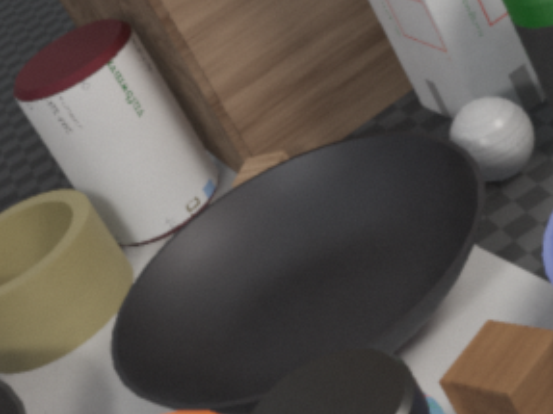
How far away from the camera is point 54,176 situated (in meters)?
0.957

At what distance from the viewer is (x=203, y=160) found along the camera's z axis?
817 millimetres

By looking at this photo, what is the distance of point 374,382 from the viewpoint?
0.420m

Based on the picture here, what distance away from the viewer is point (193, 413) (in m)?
0.543

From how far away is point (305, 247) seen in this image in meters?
0.719

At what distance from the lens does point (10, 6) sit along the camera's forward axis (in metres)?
1.317

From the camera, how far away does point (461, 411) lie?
54.6 centimetres
